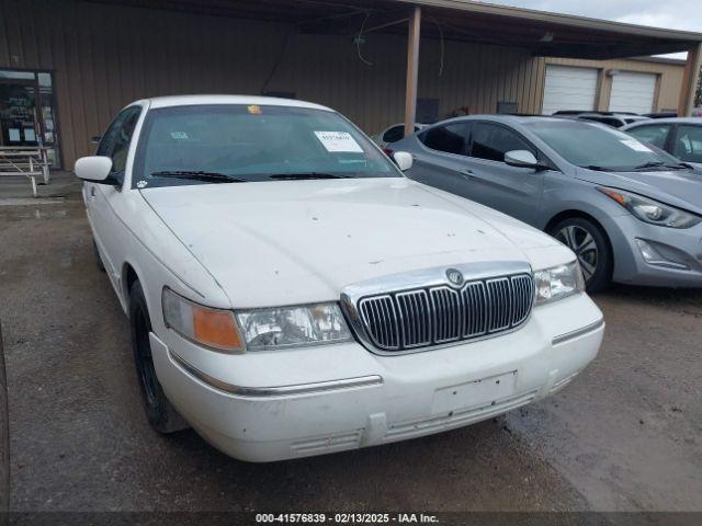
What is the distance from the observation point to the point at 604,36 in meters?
14.7

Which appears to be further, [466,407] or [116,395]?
[116,395]

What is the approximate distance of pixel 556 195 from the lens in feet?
16.4

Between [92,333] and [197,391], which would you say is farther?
[92,333]

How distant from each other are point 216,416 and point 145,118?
7.24 feet

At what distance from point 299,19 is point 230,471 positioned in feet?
43.8

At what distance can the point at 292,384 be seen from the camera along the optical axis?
1836 mm

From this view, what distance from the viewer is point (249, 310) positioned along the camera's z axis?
192 cm

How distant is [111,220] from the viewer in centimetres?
330

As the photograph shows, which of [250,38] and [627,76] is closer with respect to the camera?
[250,38]

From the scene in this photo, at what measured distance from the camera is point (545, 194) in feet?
16.8

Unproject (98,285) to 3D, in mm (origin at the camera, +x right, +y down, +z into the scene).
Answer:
(-2202, 196, 4906)

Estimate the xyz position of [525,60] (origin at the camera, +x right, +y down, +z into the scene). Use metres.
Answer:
(5.87, -6.79, 18.91)

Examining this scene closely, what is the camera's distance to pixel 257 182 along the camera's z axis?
3176 millimetres

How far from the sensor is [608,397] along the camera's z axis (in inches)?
125

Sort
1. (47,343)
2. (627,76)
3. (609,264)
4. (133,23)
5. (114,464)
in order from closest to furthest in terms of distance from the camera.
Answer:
(114,464), (47,343), (609,264), (133,23), (627,76)

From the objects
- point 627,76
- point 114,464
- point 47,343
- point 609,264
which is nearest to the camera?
point 114,464

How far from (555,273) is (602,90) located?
21285 millimetres

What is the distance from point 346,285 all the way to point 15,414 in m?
2.02

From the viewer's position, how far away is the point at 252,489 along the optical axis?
2.33 metres

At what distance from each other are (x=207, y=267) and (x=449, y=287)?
0.90m

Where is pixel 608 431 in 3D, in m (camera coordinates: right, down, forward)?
(1.30, 0.85, 2.85)

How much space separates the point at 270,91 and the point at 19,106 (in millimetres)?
5975
